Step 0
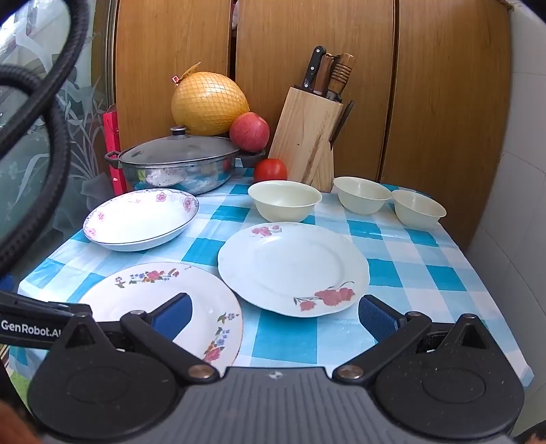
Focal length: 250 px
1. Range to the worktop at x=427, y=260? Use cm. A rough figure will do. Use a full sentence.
The image puts the worktop at x=427, y=260 at a depth of 34 cm.
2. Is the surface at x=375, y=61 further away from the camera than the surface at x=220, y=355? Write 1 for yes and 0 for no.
1
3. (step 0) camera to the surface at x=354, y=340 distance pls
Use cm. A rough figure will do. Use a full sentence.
Along the camera's viewing axis, the surface at x=354, y=340 is 22 cm out.
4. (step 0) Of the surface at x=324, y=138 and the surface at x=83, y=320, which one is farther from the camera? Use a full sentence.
When the surface at x=83, y=320 and the surface at x=324, y=138 are compared by camera distance, the farther is the surface at x=324, y=138.
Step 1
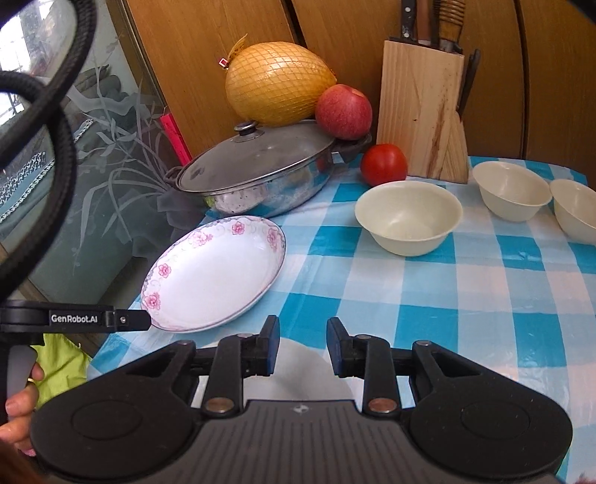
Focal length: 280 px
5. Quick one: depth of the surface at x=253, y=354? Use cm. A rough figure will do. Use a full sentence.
Measured from the camera, the surface at x=253, y=354 is 9 cm away.
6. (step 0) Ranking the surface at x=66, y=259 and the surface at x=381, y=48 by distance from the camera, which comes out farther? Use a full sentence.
Of the surface at x=66, y=259 and the surface at x=381, y=48, the one with the larger depth is the surface at x=381, y=48.
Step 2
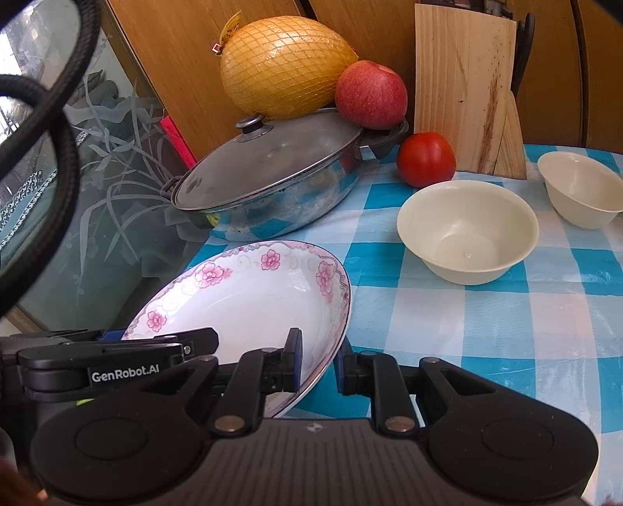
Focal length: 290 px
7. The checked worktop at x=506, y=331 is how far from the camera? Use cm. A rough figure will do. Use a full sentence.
In camera coordinates, the checked worktop at x=506, y=331 has a depth of 17 cm.
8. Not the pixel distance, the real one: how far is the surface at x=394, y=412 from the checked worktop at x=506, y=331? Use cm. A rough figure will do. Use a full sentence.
The 3D distance between the surface at x=394, y=412 and the checked worktop at x=506, y=331 comes to 16 cm.
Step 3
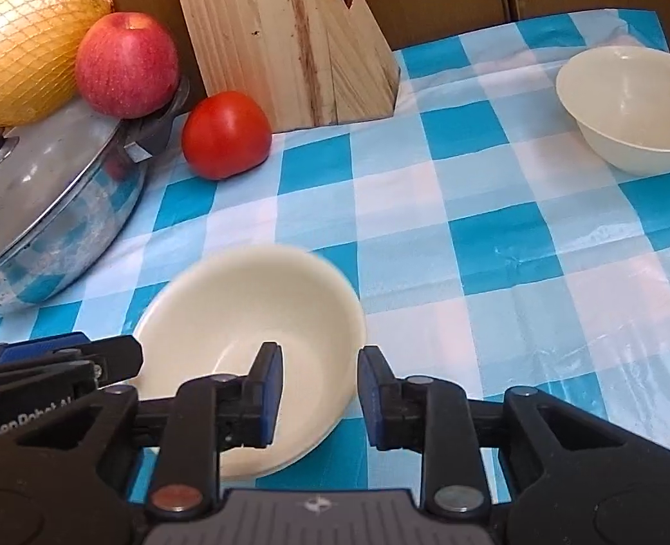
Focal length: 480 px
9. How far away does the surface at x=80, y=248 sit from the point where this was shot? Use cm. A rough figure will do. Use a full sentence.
From where the picture was taken, the surface at x=80, y=248 is about 32 cm away.
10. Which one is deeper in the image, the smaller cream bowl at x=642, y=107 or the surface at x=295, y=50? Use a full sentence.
Between the smaller cream bowl at x=642, y=107 and the surface at x=295, y=50, the one that lies farther from the camera is the surface at x=295, y=50.
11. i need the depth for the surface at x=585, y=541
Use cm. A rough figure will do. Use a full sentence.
The z-distance from the camera to the surface at x=585, y=541 is 5 cm.
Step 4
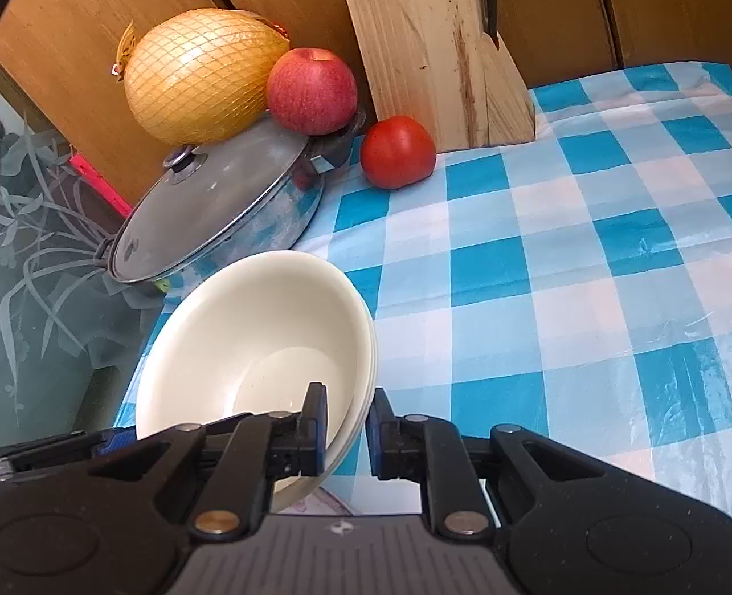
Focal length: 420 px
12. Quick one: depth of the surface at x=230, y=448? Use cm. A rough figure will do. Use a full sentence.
In camera coordinates, the surface at x=230, y=448 has a depth of 8 cm.
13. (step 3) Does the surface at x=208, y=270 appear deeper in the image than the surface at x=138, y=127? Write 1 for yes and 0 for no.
0
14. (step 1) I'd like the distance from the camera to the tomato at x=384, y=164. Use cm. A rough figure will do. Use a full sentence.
The camera's distance to the tomato at x=384, y=164 comes out to 36 cm.
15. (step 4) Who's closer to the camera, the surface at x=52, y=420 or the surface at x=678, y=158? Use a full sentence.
The nearer to the camera, of the surface at x=52, y=420 and the surface at x=678, y=158, is the surface at x=678, y=158.
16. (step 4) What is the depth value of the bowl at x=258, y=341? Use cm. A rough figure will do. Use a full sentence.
The range from the camera to the bowl at x=258, y=341 is 19 cm.
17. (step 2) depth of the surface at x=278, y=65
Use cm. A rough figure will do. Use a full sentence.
From where the picture was taken, the surface at x=278, y=65 is about 25 cm away.
